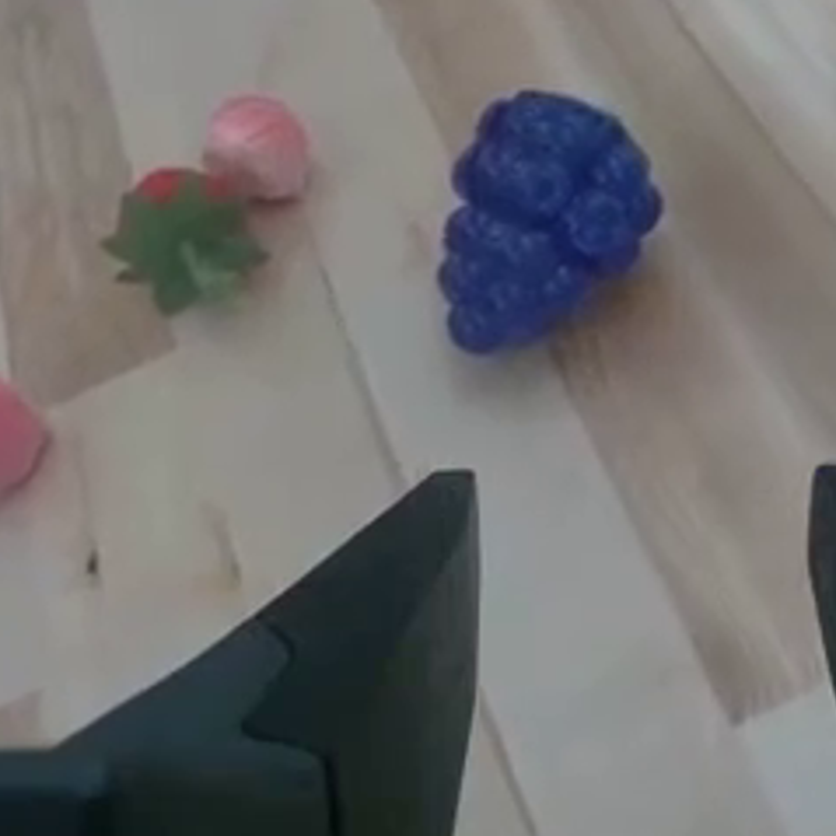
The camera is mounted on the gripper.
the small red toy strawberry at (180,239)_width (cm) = 3.4
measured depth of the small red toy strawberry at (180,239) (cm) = 29.0
